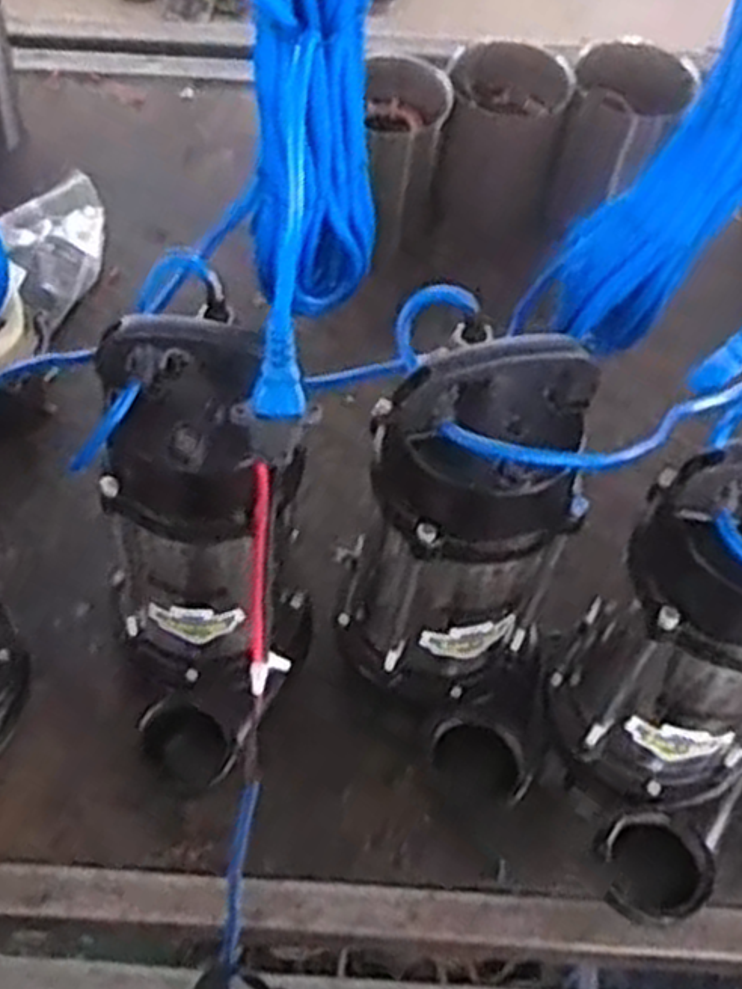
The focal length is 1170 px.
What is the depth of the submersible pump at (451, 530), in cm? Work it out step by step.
Edge pixels: (515, 336), (433, 754)
Real size ~ 28.7 cm
Apparent size = sqrt((515 - 433)**2 + (754 - 336)**2) = 426 px
Depth = focal length * real size / apparent size = 1170 * 28.7 / 426 = 78.8 cm
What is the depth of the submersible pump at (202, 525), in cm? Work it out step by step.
Edge pixels: (193, 316), (213, 786)
Real size ~ 30.1 cm
Apparent size = sqrt((213 - 193)**2 + (786 - 316)**2) = 470 px
Depth = focal length * real size / apparent size = 1170 * 30.1 / 470 = 74.9 cm
